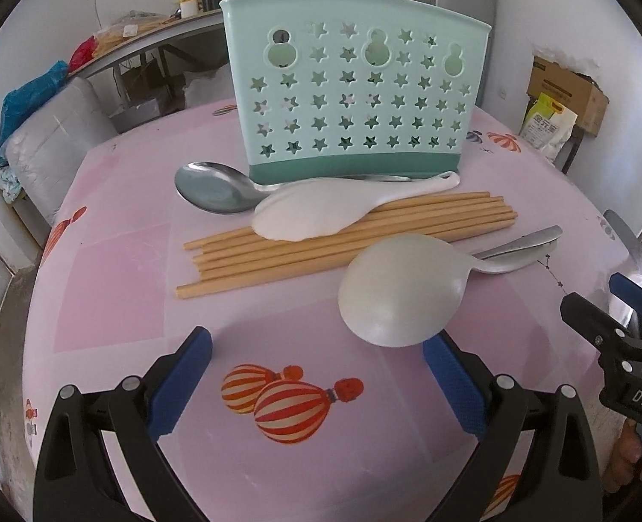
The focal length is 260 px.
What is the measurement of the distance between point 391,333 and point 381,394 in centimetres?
2.7

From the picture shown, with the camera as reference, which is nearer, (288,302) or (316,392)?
(316,392)

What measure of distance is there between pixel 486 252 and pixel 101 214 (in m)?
0.326

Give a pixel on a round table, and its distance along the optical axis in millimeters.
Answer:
[115, 284], 135 millimeters

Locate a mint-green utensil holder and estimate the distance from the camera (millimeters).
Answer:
(359, 92), 142 millimeters

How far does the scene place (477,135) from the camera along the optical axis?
0.285m

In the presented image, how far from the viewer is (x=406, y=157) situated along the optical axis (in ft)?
0.609

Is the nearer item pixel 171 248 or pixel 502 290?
pixel 502 290

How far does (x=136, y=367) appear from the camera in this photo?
103 mm

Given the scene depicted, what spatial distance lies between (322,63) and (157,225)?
161 mm

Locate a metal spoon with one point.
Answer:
(214, 190)

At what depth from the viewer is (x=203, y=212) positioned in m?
0.177

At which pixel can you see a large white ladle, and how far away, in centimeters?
(402,293), 10.3 centimeters

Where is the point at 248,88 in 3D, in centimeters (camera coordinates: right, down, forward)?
(-4.3, -10.4, 13.0)

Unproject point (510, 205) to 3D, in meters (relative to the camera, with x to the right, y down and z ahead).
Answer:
(0.167, -0.048, 0.185)

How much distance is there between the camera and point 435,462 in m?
0.078

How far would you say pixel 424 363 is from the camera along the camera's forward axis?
10.8 cm

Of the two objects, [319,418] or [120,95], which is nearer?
[319,418]

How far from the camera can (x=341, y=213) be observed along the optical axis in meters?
0.149

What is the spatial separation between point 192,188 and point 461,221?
0.177 m

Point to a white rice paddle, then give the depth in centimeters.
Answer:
(308, 211), 14.6 centimeters

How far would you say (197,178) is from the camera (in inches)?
5.61
